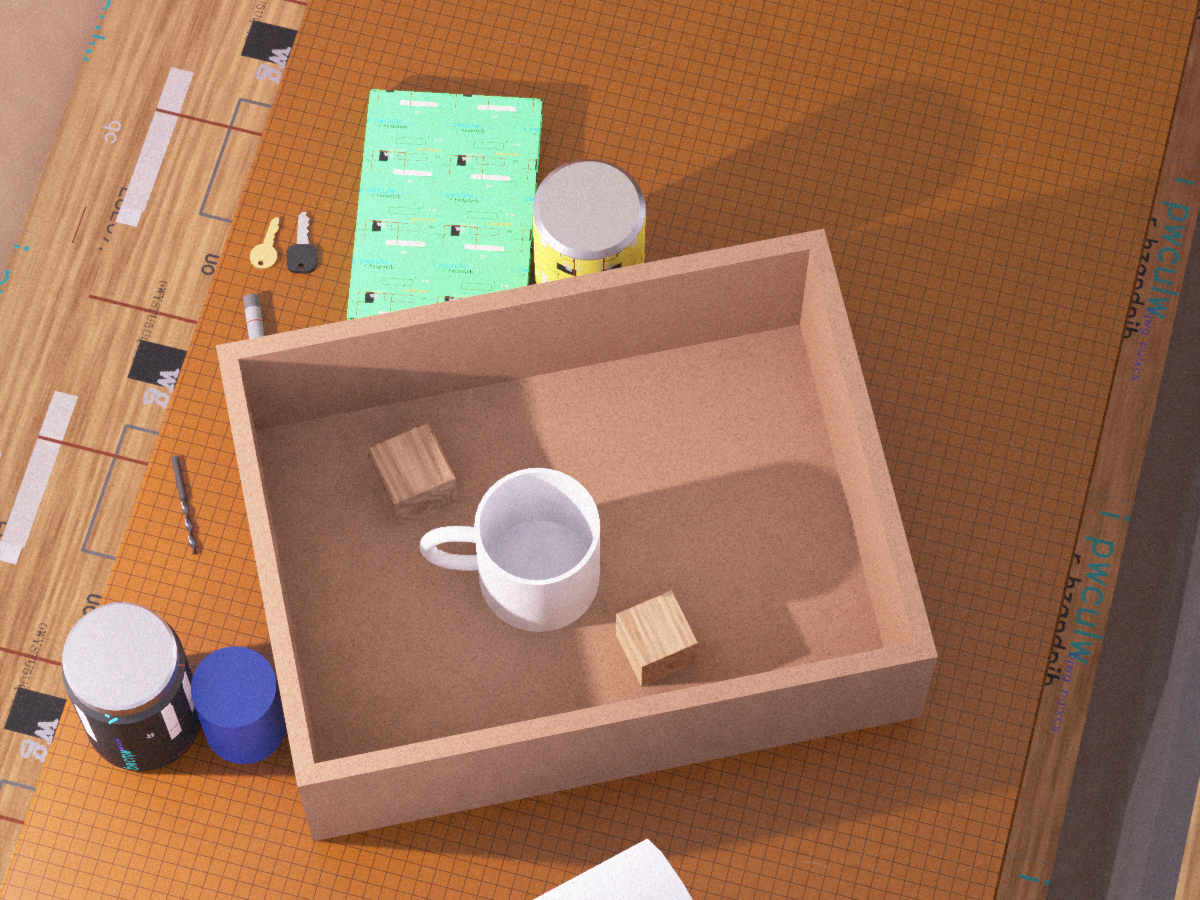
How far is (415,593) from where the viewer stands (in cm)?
219.6

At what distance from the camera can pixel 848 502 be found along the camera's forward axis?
221.0cm

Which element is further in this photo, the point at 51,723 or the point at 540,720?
the point at 51,723

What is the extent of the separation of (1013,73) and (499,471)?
469 millimetres

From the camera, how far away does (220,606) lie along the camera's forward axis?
2.196 meters

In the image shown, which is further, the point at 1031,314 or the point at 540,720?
the point at 1031,314

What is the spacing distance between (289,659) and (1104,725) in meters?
0.785

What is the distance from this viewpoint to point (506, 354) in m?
2.214

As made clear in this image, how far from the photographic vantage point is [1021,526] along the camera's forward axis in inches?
87.31

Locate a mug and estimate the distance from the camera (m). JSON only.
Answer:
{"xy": [530, 549], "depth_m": 2.204}

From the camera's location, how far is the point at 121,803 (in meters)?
2.144

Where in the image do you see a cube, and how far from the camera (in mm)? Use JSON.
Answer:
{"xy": [656, 638], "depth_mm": 2142}

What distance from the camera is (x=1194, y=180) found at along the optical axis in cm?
302.3

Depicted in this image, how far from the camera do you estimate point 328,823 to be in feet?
6.910

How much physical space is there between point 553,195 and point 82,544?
851mm

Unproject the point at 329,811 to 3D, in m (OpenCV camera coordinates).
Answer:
(-0.169, 0.226, 2.083)

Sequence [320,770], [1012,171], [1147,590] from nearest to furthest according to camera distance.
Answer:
[320,770] < [1012,171] < [1147,590]

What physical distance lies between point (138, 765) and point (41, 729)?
0.712 metres

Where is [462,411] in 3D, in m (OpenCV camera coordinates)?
(-0.092, -0.026, 2.246)
